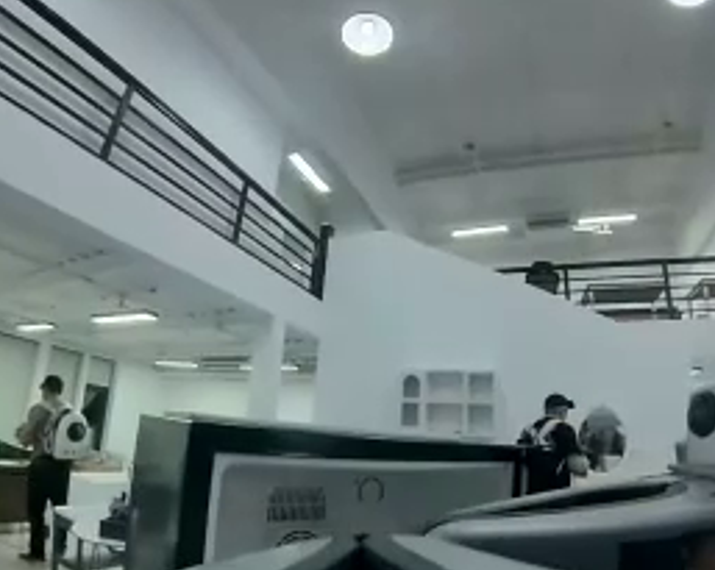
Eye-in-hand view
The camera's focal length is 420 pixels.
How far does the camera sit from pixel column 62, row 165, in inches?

91.4 inches

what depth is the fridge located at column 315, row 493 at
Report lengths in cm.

54.8 centimetres

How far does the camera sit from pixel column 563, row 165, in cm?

663.5 centimetres

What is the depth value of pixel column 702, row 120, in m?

5.122 metres

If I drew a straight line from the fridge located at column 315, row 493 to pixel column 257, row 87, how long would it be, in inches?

198.0 inches

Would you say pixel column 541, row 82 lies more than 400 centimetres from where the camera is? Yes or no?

Yes

